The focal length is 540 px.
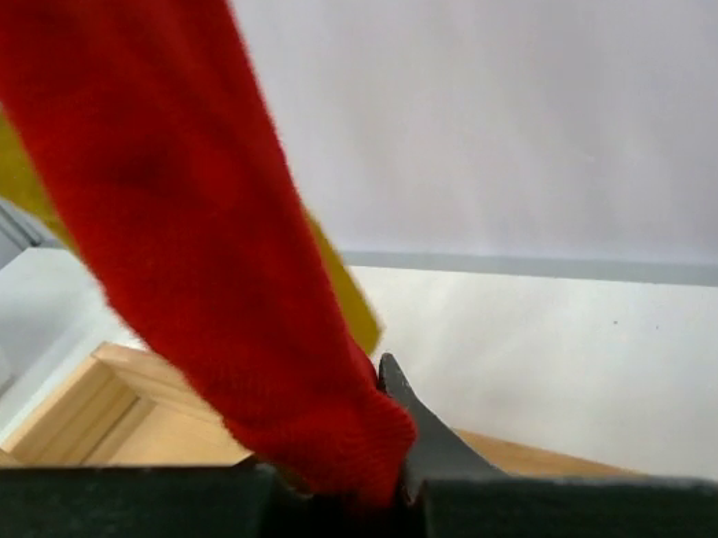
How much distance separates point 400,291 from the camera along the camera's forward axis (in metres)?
0.400

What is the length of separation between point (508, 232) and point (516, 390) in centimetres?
13.1

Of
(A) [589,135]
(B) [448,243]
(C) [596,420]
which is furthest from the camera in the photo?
(B) [448,243]

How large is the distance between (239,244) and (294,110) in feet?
1.208

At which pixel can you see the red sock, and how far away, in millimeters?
(183, 206), 58 millimeters

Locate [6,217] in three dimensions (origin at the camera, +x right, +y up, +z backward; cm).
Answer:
(-54.4, 7.9, -85.6)

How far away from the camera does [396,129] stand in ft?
1.222

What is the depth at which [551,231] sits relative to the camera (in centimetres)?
36.3

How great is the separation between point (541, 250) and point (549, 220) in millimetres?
27

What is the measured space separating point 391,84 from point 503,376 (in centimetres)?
19.5

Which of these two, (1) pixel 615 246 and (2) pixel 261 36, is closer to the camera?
(1) pixel 615 246

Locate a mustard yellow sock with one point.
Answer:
(350, 294)

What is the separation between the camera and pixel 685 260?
1.047 ft

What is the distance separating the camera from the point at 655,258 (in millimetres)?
329

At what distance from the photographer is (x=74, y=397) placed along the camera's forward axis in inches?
15.01

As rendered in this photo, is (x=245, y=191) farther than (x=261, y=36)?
No

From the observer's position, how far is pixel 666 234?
1.049 feet

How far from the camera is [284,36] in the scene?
1.204 ft

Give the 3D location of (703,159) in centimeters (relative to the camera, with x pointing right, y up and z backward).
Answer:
(18.5, 5.9, -28.0)
